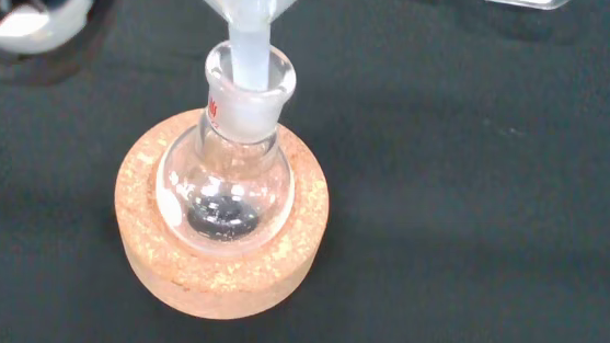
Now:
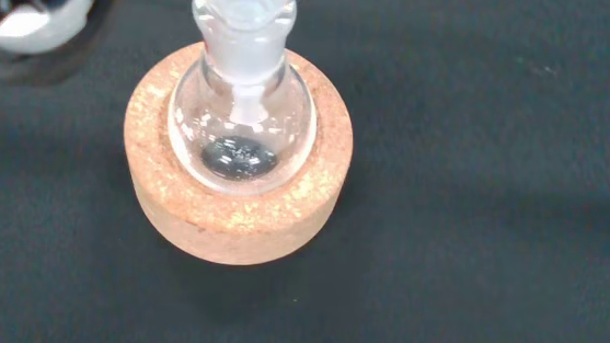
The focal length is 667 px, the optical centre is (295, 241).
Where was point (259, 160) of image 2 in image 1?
[241, 222]
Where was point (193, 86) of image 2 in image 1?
[181, 153]
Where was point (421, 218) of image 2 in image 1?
[394, 273]
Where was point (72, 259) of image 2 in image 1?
[64, 315]
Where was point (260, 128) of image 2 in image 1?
[242, 192]
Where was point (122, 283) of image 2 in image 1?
[110, 337]
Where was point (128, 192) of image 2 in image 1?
[118, 250]
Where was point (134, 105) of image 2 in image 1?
[124, 172]
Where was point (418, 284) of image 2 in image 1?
[392, 336]
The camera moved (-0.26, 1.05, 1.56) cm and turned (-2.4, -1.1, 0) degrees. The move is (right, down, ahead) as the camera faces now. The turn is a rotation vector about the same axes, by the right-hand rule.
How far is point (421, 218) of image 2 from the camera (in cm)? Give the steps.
Match in image 1: (394, 273)
Lens distortion: small
With the camera's turn undone = (394, 273) rotated by (2.4, 1.1, 0) degrees = (407, 245)
Shift in y = 245 - 218 = 27 px
Pixels from centre = 245 - 241 = 4 px
Depth = (focal length · move down - pixels from centre · move ahead) / shift = (667 · 1.05 - 4 · 1.56) / 27 = (700.35 - 6.24) / 27 = 694.11 / 27 = 25.7 cm
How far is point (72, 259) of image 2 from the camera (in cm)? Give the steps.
Match in image 1: (64, 315)
Lens distortion: small
With the camera's turn undone = (64, 315) rotated by (2.4, 1.1, 0) degrees = (79, 286)
Shift in y = 286 - 259 = 27 px
Pixels from centre = 286 - 241 = 45 px
Depth = (focal length · move down - pixels from centre · move ahead) / shift = (667 · 1.05 - 45 · 1.56) / 27 = (700.35 - 70.2) / 27 = 630.15 / 27 = 23.3 cm
